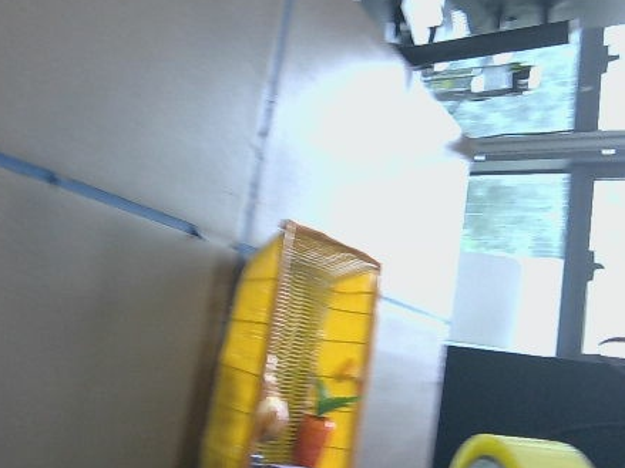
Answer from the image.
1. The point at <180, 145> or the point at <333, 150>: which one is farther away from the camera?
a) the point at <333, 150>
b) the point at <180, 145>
a) the point at <333, 150>
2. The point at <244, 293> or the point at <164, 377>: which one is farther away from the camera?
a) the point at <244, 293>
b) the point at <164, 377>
a) the point at <244, 293>
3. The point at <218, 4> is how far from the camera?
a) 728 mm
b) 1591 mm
a) 728 mm
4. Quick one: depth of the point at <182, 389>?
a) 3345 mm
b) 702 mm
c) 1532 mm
b) 702 mm
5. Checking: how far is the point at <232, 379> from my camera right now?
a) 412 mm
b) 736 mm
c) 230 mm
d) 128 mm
b) 736 mm
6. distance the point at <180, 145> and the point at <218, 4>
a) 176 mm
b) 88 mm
a) 176 mm
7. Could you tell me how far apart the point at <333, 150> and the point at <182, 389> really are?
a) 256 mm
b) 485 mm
b) 485 mm
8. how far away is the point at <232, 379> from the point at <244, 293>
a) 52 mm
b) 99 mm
b) 99 mm
